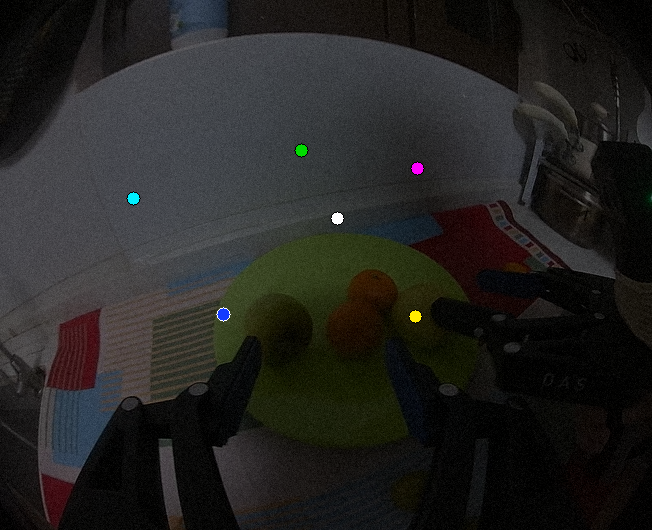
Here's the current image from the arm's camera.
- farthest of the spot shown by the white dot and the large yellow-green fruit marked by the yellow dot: The spot shown by the white dot.
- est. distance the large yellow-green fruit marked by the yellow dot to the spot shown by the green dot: 19.1 centimeters.
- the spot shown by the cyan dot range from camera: 18.6 centimeters.
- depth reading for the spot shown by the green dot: 23.2 centimeters.
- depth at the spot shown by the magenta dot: 29.9 centimeters.
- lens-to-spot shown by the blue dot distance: 19.8 centimeters.
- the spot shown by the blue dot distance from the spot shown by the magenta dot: 29.5 centimeters.
